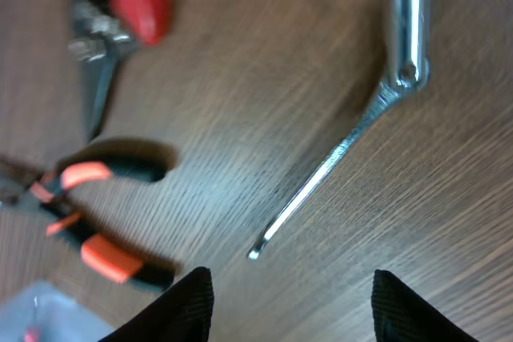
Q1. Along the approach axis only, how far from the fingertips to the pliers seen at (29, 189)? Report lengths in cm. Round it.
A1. about 11 cm

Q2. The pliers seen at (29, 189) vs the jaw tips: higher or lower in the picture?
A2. higher

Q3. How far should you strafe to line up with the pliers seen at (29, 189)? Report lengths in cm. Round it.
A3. left 18 cm

